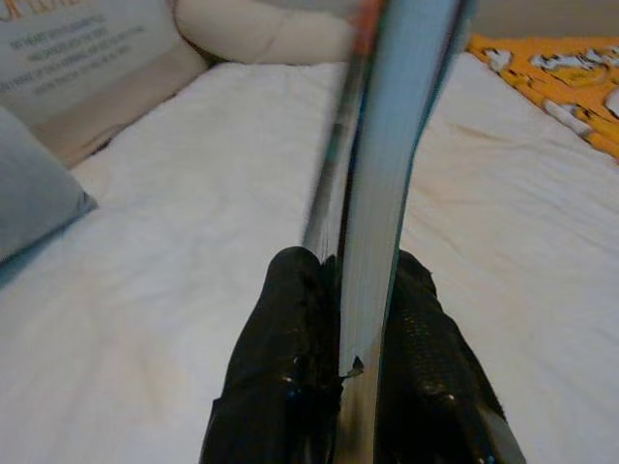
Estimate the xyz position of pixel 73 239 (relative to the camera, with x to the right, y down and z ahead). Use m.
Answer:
(-0.262, 0.010, 0.442)

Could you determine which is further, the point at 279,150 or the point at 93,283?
the point at 279,150

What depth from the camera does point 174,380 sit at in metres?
0.29

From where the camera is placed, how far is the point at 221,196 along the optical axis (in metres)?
0.51

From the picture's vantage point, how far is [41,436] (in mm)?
267

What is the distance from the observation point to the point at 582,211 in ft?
1.45

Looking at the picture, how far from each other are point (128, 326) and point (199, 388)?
9.6 centimetres

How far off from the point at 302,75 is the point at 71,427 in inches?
32.21

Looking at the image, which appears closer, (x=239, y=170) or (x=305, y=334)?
(x=305, y=334)

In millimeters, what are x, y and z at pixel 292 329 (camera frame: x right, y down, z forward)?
(-2, 16, 63)

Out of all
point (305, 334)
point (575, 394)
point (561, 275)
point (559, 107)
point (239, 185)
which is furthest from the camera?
point (559, 107)

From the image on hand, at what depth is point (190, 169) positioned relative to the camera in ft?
1.87

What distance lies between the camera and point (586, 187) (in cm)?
48.1

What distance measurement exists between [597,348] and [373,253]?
0.33 m

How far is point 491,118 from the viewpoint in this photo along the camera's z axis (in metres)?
0.67

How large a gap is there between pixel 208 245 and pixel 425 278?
1.213 feet

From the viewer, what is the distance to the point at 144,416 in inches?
10.79

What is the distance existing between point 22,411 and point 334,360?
317 millimetres

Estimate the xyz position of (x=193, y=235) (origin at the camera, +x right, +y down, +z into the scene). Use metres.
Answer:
(-0.127, 0.006, 0.439)

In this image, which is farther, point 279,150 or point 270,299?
point 279,150

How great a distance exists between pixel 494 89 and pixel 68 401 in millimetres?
838

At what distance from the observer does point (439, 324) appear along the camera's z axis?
6.4 cm

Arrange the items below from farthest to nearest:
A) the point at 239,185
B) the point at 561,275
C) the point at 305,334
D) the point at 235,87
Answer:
1. the point at 235,87
2. the point at 239,185
3. the point at 561,275
4. the point at 305,334
